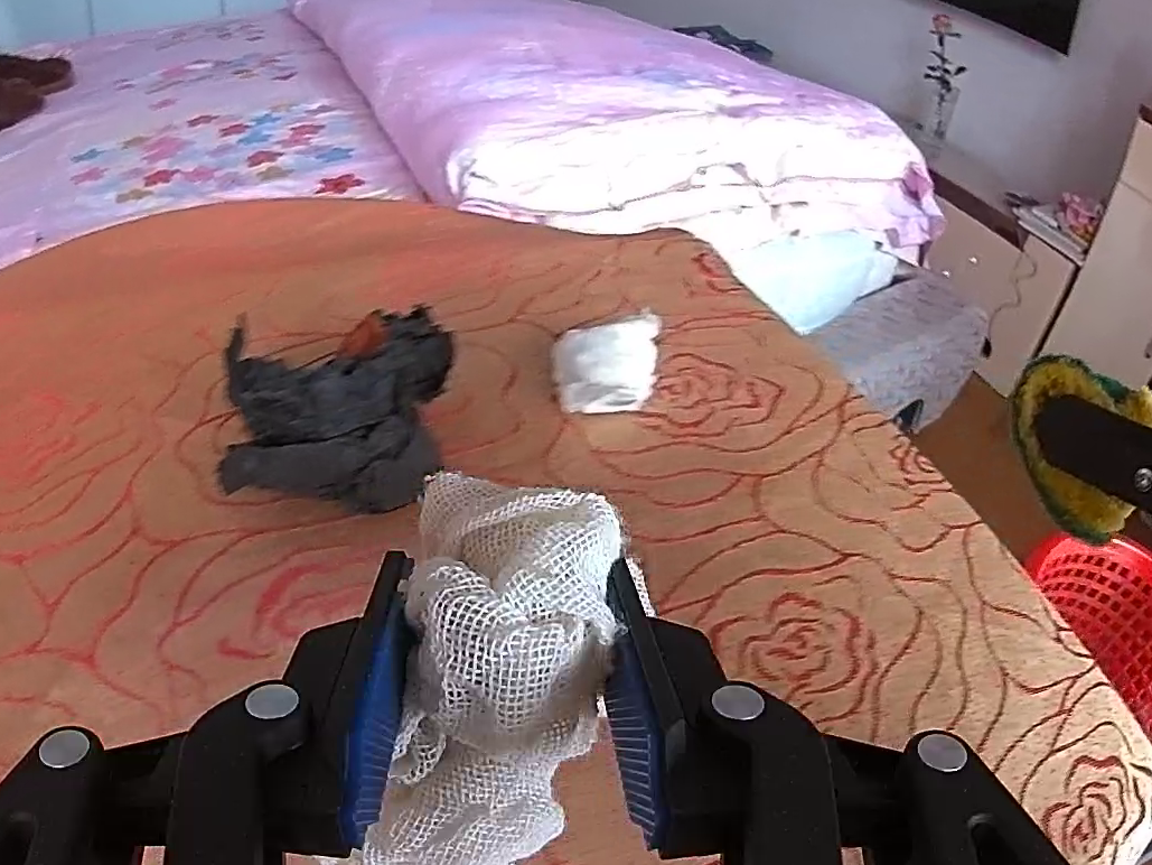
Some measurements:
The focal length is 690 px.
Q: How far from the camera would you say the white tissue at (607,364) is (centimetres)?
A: It's roughly 28.1 centimetres from the lens.
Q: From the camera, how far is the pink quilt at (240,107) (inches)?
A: Its depth is about 40.4 inches.
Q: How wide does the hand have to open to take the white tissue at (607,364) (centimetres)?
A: I'd say 4.5 centimetres.
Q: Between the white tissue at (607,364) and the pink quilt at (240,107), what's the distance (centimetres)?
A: I'd say 100.9 centimetres.
